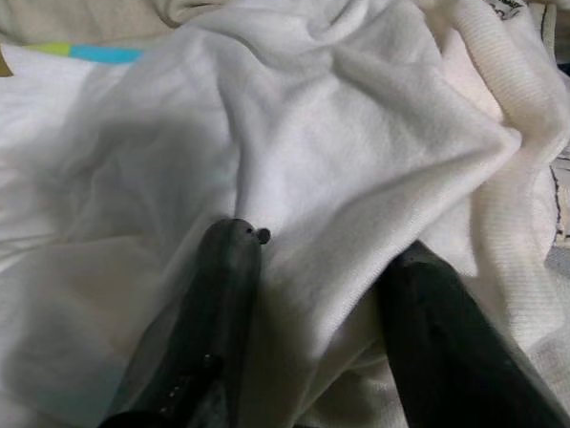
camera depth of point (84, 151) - 15.0 centimetres
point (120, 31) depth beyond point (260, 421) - 9.2 centimetres
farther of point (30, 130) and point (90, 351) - point (30, 130)
